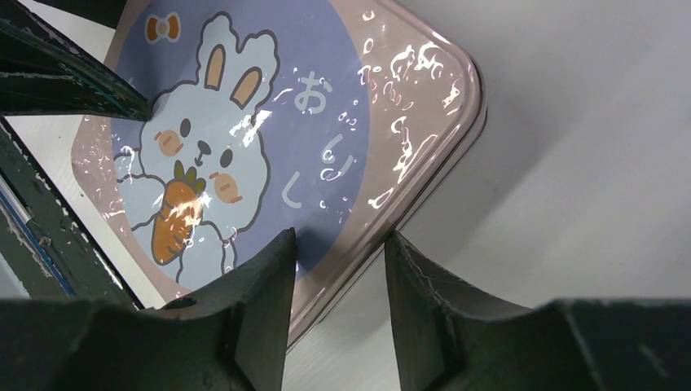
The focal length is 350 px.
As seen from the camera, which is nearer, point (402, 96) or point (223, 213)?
point (402, 96)

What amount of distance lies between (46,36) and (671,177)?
269 millimetres

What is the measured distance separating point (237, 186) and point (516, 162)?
135 mm

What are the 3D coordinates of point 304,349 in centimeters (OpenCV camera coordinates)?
(-2.6, 10.2, 23.4)

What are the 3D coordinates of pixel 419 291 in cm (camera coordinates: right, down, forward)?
(1.8, 2.2, 8.3)

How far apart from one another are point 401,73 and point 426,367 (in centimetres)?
9.6

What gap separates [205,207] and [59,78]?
0.085m

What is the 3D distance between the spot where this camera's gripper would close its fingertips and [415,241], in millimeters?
62

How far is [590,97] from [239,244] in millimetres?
173

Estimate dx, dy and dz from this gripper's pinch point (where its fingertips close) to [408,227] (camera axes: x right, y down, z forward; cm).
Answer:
(3.8, 0.0, 4.6)

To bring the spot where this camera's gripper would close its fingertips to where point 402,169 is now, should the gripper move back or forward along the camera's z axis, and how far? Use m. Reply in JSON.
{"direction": "back", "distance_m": 0.023}

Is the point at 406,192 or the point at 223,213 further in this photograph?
the point at 223,213

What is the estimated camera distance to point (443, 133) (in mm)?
119

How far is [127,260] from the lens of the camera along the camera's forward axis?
0.298 m

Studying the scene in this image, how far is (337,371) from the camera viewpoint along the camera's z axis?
0.226 metres

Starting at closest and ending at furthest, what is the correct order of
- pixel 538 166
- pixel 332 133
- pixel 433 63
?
pixel 433 63 → pixel 332 133 → pixel 538 166

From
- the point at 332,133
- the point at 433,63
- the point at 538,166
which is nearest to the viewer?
the point at 433,63

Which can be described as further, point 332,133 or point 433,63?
point 332,133

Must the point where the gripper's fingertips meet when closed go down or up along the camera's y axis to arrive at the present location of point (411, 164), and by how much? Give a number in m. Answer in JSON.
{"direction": "up", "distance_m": 0.028}

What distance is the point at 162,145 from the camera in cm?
18.6

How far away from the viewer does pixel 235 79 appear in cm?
16.1

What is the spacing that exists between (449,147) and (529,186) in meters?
0.075

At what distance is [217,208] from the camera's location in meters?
0.172

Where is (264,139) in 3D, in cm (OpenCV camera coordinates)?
(-3.5, -2.6, 15.7)

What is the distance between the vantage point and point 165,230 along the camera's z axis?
0.616ft

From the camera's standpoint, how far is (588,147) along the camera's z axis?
0.158 metres

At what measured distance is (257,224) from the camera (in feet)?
0.531
